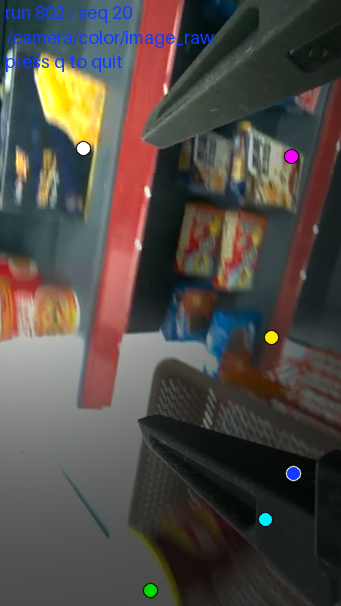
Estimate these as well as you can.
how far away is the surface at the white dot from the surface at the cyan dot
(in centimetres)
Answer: 43.8 cm
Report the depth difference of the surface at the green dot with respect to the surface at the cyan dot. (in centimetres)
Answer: 14.9 cm
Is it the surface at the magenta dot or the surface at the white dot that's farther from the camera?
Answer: the surface at the magenta dot
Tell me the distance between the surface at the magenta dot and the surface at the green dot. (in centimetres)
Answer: 64.7 cm
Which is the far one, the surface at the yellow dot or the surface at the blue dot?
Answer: the surface at the yellow dot
